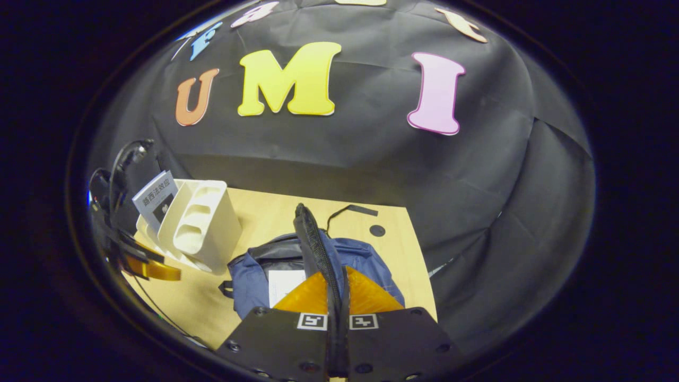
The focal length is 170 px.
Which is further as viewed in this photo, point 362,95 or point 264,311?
point 362,95

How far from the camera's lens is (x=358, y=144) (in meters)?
0.508

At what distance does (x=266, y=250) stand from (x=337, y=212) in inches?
12.69

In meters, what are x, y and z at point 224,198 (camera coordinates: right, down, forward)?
(-0.305, -0.029, 0.410)

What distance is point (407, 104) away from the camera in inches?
15.29

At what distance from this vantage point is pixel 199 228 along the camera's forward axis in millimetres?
329

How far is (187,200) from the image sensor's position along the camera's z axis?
42.6 centimetres

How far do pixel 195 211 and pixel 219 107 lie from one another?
47.4 centimetres

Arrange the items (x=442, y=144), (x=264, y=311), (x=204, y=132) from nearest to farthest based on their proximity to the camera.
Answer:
(x=264, y=311), (x=442, y=144), (x=204, y=132)

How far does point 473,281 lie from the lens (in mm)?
597

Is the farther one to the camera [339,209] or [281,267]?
[339,209]

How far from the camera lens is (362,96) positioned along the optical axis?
408 mm

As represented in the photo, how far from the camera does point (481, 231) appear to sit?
61.1cm

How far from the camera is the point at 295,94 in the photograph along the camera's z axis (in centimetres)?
43.1

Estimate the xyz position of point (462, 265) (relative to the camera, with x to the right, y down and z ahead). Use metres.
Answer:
(0.686, 0.357, 0.715)

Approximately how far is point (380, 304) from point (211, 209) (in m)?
0.439

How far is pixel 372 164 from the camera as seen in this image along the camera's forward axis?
55.1 cm

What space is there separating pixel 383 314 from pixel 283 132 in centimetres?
60.5

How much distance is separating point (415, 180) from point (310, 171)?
0.374 metres

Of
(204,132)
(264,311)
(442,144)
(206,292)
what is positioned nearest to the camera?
(264,311)

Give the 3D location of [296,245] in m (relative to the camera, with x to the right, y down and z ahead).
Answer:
(-0.101, 0.111, 0.430)

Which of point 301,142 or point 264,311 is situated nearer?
point 264,311

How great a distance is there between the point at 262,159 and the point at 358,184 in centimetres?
37.6
